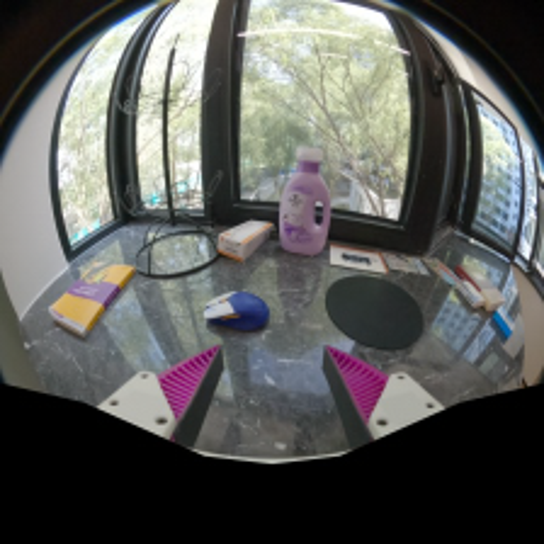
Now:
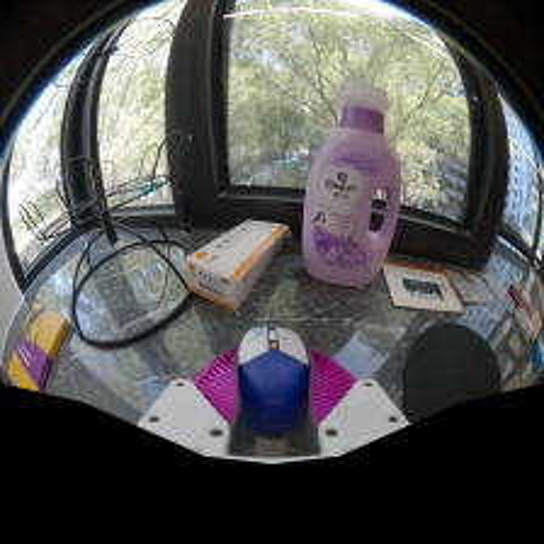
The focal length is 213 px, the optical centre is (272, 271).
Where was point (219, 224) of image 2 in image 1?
[232, 223]
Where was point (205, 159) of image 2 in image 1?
[227, 183]
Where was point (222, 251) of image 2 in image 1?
[237, 231]
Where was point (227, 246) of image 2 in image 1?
[239, 230]
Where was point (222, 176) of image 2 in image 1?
[235, 192]
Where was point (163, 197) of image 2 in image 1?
[195, 204]
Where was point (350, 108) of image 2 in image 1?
[301, 161]
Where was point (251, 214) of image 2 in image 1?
[253, 216]
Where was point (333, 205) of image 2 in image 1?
[292, 210]
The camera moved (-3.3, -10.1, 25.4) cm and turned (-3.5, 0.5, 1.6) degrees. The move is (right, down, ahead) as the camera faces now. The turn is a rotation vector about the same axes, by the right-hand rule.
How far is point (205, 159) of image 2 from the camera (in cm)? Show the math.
In image 1: (227, 183)
Lens distortion: too large to triangulate
Depth by eye ≈ 32.2 cm
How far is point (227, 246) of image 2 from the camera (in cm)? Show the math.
In image 1: (239, 230)
Lens distortion: small
With the camera's turn undone = (239, 230) rotated by (3.5, -0.5, -1.6) degrees = (235, 217)
Shift in y = 217 - 246 = -29 px
Pixels from centre = 217 - 271 = -54 px
Depth = (focal length × move down - pixels from centre × move ahead) / shift = (213 × (-10.1) - (-54) × 25.4) / (-29) = (-2151.3 - (-1371.6)) / (-29) = -779.7 / (-29) = 26.9 cm
